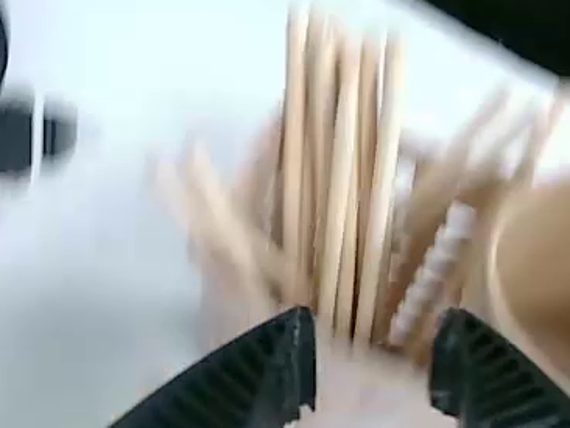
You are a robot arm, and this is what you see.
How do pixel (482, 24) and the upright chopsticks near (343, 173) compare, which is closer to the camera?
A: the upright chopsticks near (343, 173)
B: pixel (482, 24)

A

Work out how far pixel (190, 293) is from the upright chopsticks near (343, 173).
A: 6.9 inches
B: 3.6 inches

A

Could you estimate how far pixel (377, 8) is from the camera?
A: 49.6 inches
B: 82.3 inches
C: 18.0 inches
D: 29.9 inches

C

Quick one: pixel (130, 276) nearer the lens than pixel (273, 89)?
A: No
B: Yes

B

